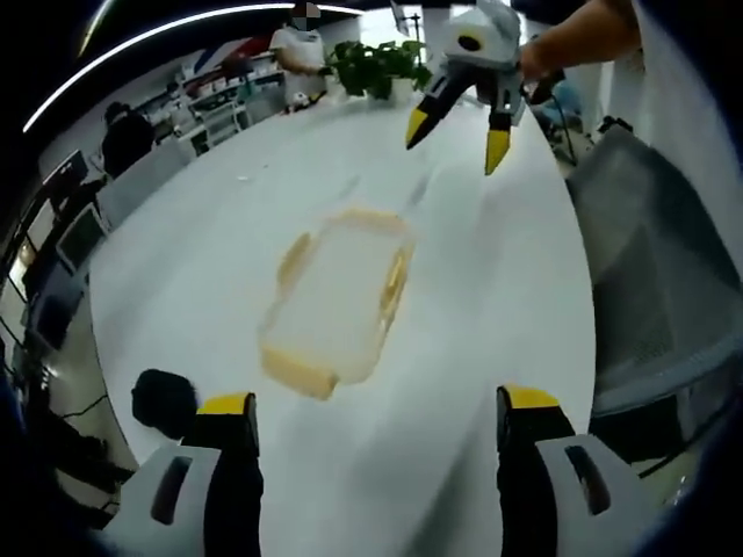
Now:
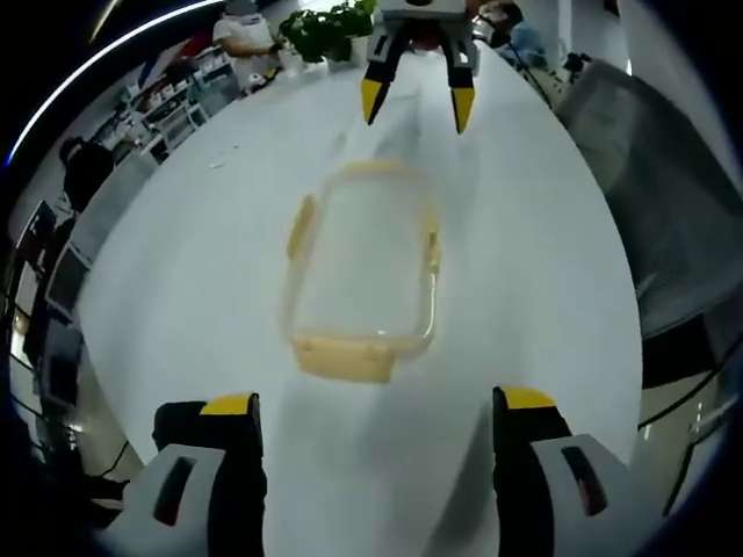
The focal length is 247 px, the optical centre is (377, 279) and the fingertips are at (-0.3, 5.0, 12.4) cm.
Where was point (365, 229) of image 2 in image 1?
[345, 271]
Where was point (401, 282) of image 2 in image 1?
[359, 321]
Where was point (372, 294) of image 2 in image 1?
[334, 326]
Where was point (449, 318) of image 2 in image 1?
[402, 355]
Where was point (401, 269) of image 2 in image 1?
[363, 312]
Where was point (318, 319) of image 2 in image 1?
[288, 338]
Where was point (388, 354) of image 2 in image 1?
[332, 375]
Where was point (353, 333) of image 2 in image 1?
[310, 354]
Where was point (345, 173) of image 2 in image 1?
[346, 217]
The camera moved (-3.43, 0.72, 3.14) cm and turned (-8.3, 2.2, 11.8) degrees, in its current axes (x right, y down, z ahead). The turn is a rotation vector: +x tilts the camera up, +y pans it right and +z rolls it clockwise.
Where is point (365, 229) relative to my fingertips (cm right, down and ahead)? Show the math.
In image 1: (345, 271)
Lens distortion: small
Without the rotation = (345, 271) rotated by (8.3, -2.2, -11.8) degrees = (330, 243)
Shift in x = 330 - 365 = -35 px
Pixels from centre = 330 - 377 = -47 px
Depth = (focal length × move right - pixels from centre × move ahead) / shift = (247 × (-3.43) - (-47) × 3.14) / (-35) = (-847.21 - (-147.58)) / (-35) = -699.63 / (-35) = 20.0 cm
Right of the camera = (x - centre x) × depth / focal length = (365 - 377) × 20.0 / 247 = -1.0 cm
Down from the camera = (y - centre y) × depth / focal length = (229 - 279) × 20.0 / 247 = -4.0 cm
From the fingertips = (right, down, depth) - fingertips = (-1.0, -4.0, 20.0) - (-0.3, 5.0, 12.4) = (-0.7, -9.0, 7.6) cm
If I closed now, would that point be between the fingertips? no
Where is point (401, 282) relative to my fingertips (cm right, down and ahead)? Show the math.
In image 1: (359, 321)
Lens distortion: small
Without the rotation = (359, 321) rotated by (8.3, -2.2, -11.8) degrees = (355, 289)
Shift in x = 355 - 401 = -46 px
Pixels from centre = 355 - 377 = -22 px
Depth = (focal length × move right - pixels from centre × move ahead) / shift = (247 × (-3.43) - (-22) × 3.14) / (-46) = (-847.21 - (-69.08)) / (-46) = -778.13 / (-46) = 16.9 cm
Right of the camera = (x - centre x) × depth / focal length = (401 - 377) × 16.9 / 247 = 1.6 cm
Down from the camera = (y - centre y) × depth / focal length = (282 - 279) × 16.9 / 247 = 0.2 cm
From the fingertips = (right, down, depth) - fingertips = (1.6, 0.2, 16.9) - (-0.3, 5.0, 12.4) = (1.9, -4.8, 4.5) cm
If I closed now, would that point be between the fingertips? no
